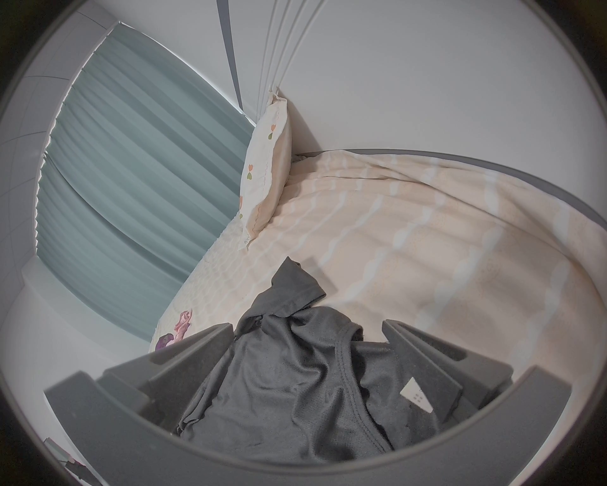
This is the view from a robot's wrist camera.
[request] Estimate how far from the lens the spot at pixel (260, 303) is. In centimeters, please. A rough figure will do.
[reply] 21 cm
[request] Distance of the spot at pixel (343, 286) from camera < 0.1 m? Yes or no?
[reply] No
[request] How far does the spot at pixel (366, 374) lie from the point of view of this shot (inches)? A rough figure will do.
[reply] 4 in
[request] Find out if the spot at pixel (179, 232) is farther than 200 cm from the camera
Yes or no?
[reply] No
